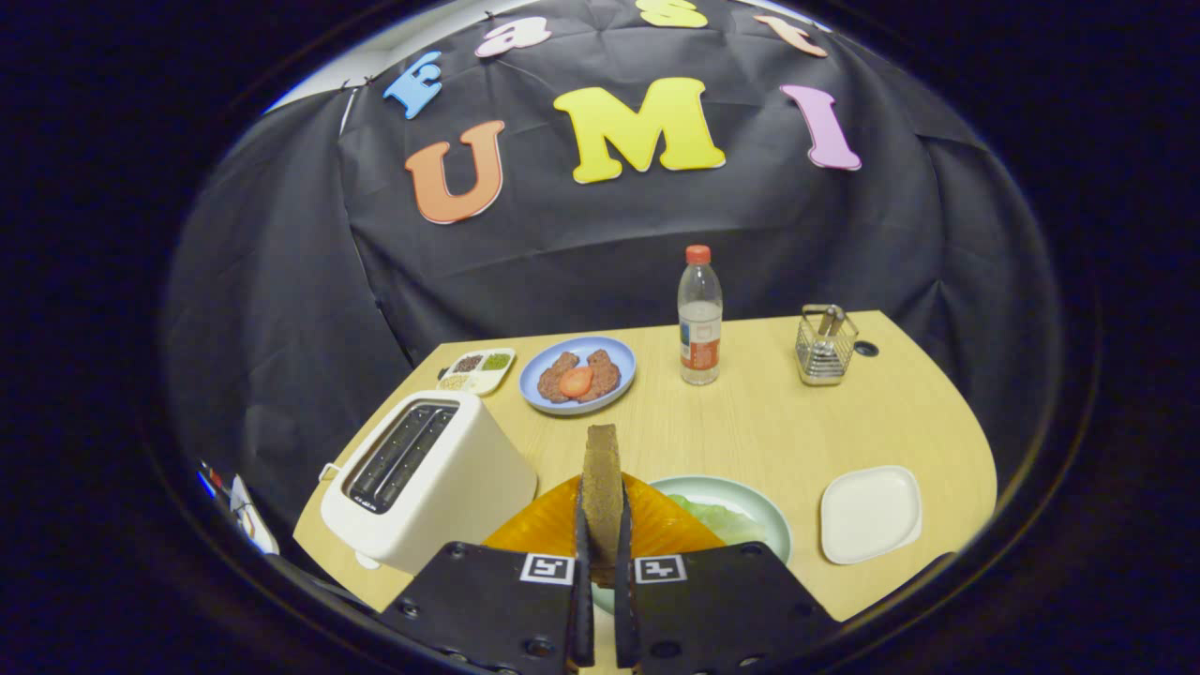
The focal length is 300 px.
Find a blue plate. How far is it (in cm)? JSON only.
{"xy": [581, 345], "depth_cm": 62.1}
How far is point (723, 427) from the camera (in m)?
0.376
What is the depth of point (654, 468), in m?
0.341
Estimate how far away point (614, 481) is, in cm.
12.3
